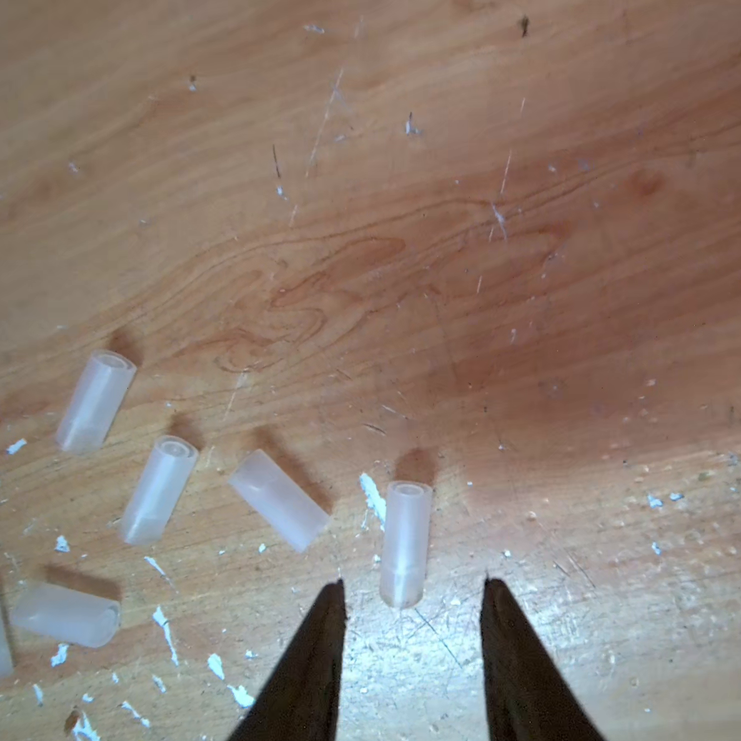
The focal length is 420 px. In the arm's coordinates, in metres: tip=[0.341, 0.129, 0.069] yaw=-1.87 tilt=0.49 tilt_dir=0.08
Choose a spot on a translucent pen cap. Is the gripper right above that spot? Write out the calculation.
Translucent pen cap: pixel (109, 370)
Spot straight below the gripper: (439, 512)
Error right in the image ~ -0.121 m
Error up in the image ~ 0.047 m
Image right, in the arm's axes = (cos(yaw), sin(yaw)) = (cos(-1.87), sin(-1.87)) = (-0.295, -0.956)
Image up, in the arm's axes = (-sin(yaw), cos(yaw)) = (0.956, -0.295)
Move = error right * image right + error up * image up = -0.121 * (-0.295, -0.956) + 0.047 * (0.956, -0.295) = (0.081, 0.102) m
New position = tip + move = (0.341, 0.129) + (0.081, 0.102) = (0.422, 0.231) m
Distance to move = sqrt(0.081**2 + 0.102**2) = 0.130 m
Lined up (within 0.02 m)? 0.130 >= 0.02, so no
